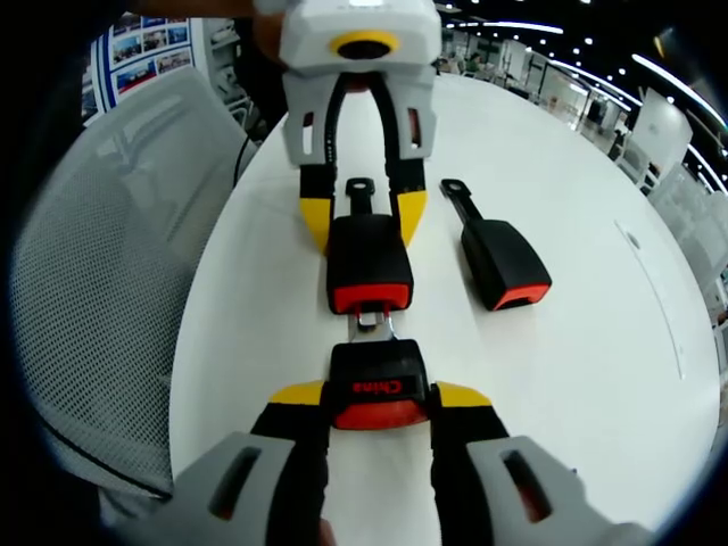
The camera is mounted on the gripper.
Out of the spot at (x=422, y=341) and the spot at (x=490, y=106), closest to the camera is the spot at (x=422, y=341).
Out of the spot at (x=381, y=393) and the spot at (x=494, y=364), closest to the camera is the spot at (x=381, y=393).
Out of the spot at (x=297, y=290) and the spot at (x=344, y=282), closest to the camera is the spot at (x=344, y=282).
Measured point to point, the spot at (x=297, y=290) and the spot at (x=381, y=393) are 9 cm apart.
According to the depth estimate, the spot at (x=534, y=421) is 11 cm from the camera.
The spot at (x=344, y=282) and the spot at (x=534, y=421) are 15 cm apart.
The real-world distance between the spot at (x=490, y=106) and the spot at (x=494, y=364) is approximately 77 cm.
